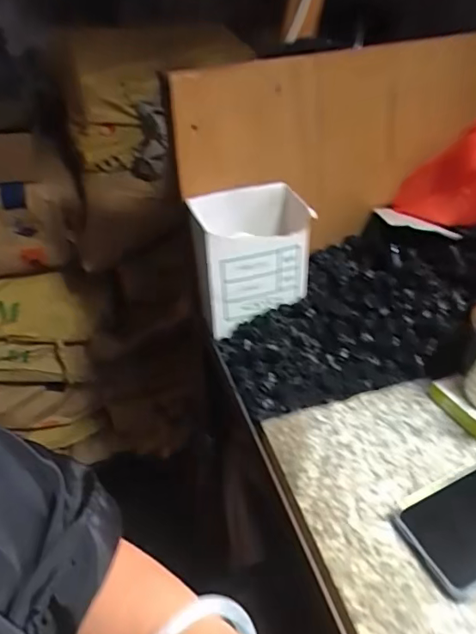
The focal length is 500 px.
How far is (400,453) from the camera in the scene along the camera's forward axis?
44.0cm

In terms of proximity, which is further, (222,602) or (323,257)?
(323,257)

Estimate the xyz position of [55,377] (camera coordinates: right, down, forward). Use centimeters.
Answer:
(-42.8, 14.2, 117.7)

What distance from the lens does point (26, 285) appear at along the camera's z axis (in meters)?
1.02

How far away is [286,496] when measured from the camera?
0.42 meters

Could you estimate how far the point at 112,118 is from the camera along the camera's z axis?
0.96 metres

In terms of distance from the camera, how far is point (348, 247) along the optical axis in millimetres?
663

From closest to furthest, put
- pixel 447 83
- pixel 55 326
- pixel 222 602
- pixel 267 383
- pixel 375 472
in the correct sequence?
pixel 222 602, pixel 375 472, pixel 267 383, pixel 447 83, pixel 55 326

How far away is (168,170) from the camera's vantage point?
3.107 ft

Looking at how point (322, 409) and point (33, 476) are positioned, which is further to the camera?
point (322, 409)

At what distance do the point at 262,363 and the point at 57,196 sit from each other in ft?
2.03

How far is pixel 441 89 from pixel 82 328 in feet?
2.63

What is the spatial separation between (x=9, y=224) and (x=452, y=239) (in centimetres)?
76.7

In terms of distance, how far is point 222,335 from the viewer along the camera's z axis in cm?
59.2

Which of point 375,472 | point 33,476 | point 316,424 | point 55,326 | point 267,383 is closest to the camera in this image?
point 33,476

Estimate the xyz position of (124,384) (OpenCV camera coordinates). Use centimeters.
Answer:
(-27.0, 16.0, 119.1)

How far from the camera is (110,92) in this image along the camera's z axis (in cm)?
92.7

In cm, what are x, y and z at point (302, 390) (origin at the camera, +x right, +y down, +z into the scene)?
(6.8, 7.7, 52.7)

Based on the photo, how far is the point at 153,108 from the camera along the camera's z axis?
34.69 inches

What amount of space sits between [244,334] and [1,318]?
0.69 m

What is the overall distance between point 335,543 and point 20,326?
0.88 metres

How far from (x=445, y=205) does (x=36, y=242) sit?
0.74 m

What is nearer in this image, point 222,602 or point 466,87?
point 222,602
